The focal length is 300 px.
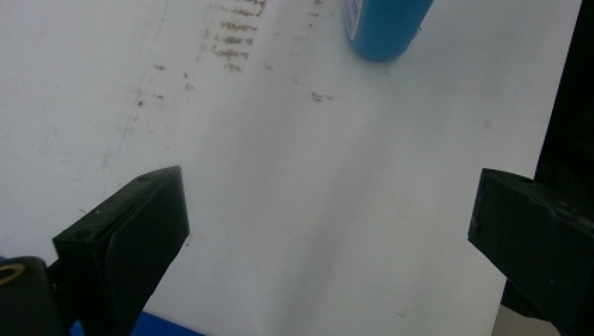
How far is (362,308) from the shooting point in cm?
20.8

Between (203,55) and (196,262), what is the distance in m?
0.156

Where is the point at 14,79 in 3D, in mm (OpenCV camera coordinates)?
(-227, -72, 244)

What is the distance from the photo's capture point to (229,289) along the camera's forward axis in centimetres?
21.6

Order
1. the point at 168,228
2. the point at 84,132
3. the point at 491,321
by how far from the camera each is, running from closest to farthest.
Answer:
the point at 168,228 < the point at 491,321 < the point at 84,132

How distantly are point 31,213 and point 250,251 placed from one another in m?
0.175

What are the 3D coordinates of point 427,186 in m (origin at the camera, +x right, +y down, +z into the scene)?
(0.093, 0.014, 0.212)

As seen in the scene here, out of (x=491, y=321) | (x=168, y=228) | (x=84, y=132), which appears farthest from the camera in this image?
(x=84, y=132)

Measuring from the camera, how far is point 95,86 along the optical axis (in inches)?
9.36

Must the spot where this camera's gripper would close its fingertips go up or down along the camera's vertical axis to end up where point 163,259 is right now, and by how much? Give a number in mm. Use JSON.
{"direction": "down", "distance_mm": 18}

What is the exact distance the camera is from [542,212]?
63mm

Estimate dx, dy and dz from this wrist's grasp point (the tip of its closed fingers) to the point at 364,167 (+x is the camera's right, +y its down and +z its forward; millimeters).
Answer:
(39, -7, 104)

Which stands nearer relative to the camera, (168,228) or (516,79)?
(168,228)

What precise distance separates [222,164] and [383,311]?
0.504 feet

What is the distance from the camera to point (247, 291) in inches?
8.46

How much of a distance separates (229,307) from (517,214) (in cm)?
19.7

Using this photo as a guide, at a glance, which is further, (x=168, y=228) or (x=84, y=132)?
(x=84, y=132)

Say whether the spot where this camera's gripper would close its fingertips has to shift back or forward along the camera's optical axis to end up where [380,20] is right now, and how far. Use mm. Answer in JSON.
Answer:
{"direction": "forward", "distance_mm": 57}

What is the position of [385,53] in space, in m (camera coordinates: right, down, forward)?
(0.061, -0.077, 0.205)

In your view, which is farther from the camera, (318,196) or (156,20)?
(156,20)

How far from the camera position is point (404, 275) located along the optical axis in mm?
208

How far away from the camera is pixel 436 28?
0.221 metres

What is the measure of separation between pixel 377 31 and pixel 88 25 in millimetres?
227

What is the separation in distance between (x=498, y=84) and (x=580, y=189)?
0.186m

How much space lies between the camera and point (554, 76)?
0.212 meters

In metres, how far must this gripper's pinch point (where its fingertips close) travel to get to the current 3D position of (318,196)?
0.106

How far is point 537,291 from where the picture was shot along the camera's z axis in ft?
0.210
